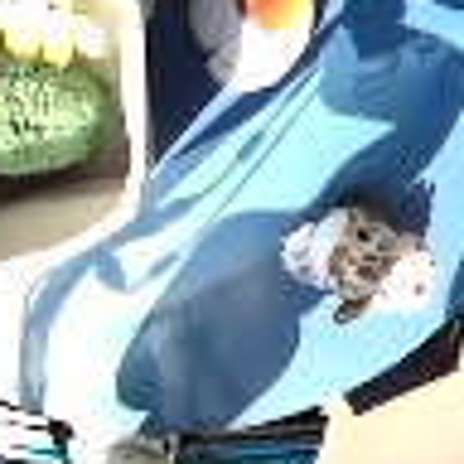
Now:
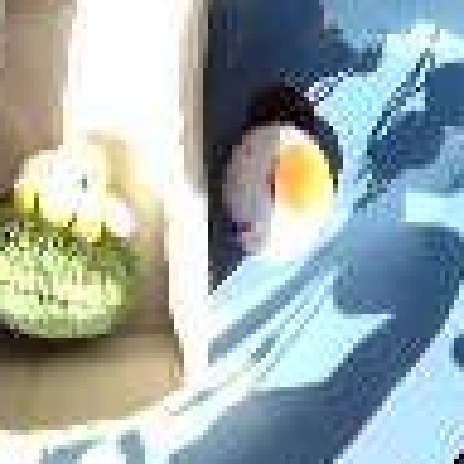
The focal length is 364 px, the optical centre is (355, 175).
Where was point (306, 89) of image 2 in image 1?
out of view
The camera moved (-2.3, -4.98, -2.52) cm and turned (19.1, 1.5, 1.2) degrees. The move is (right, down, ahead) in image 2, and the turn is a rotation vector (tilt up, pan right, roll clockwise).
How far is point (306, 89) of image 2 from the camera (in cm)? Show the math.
Same point in image 1: out of view, so can't triangulate
Depth ≈ 40.5 cm
